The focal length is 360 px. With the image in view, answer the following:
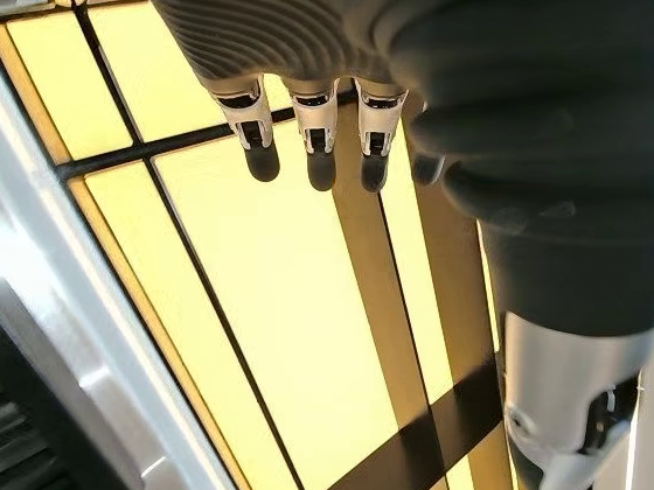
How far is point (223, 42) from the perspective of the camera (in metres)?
0.080

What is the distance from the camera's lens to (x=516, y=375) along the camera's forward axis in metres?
0.067

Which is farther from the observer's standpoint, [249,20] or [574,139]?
[249,20]

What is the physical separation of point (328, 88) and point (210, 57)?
0.109 feet

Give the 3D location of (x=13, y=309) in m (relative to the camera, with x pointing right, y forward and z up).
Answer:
(-0.229, 0.274, -0.048)

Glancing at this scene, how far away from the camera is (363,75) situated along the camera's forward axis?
90 millimetres

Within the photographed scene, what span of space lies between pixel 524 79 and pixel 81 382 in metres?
0.368

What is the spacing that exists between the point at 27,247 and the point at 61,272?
0.088 ft

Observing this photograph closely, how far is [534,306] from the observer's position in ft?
0.192

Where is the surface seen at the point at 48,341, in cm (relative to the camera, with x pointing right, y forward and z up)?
(-21.4, 28.8, -7.5)

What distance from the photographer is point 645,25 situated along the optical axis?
0.041 metres

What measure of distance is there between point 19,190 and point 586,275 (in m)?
0.327

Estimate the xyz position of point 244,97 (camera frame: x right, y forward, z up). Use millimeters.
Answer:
(-25, 114, 45)

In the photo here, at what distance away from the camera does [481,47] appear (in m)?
0.049

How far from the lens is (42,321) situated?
283mm

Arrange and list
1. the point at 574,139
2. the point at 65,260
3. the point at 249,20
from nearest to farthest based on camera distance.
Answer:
1. the point at 574,139
2. the point at 249,20
3. the point at 65,260

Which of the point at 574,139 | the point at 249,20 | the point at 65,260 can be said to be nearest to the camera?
the point at 574,139

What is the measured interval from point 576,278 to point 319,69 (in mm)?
67

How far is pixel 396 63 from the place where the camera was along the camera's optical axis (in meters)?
0.061

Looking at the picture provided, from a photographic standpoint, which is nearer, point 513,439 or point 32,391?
point 513,439

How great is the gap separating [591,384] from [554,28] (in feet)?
0.179

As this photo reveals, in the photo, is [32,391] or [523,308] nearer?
[523,308]

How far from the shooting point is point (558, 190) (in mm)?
51
